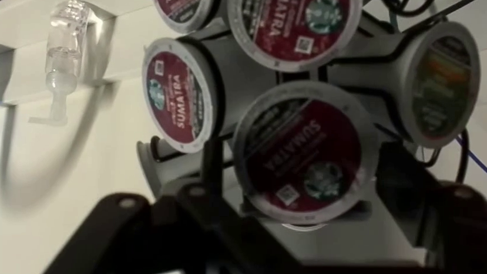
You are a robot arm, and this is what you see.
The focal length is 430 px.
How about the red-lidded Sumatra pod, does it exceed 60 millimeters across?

no

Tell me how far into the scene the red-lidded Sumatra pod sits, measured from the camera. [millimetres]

146 millimeters

